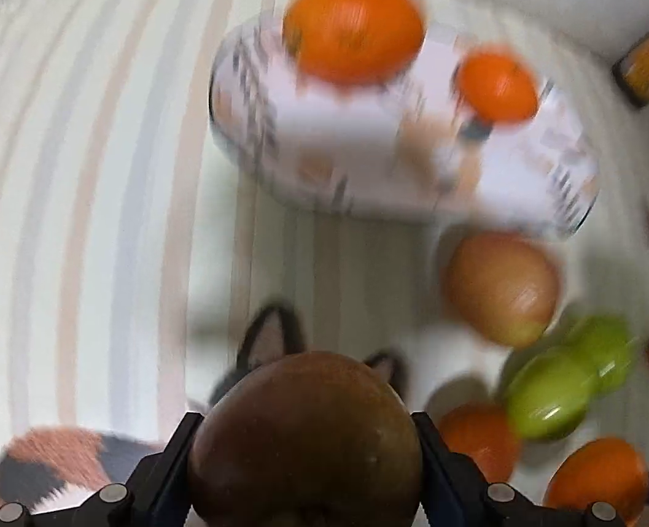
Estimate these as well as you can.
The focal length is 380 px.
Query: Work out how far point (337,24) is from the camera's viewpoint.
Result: About 16.6 cm.
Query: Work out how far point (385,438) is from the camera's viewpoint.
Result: About 7.8 cm.
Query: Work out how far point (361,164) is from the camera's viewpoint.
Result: About 21.8 cm.
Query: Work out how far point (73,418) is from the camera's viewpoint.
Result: About 16.4 cm.
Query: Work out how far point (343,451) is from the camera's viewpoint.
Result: About 7.4 cm.
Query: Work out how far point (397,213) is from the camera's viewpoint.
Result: About 22.3 cm.
